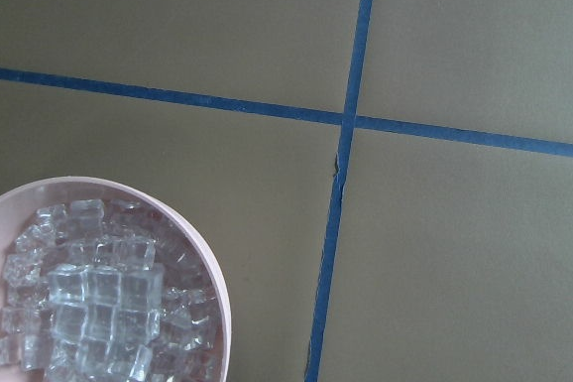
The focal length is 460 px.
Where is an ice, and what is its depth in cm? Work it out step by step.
Location: (68, 278)
Edge pixels: (66, 264), (69, 300)
Size in pixels = √((69 − 66)² + (300 − 264)²) = 36 px
True size ≈ 2.6 cm
Depth = focal length × true size ÷ size in pixels = 460 × 2.6 ÷ 36 = 33.2 cm
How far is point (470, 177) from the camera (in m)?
0.37
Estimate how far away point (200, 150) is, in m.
0.38
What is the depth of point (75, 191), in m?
0.32
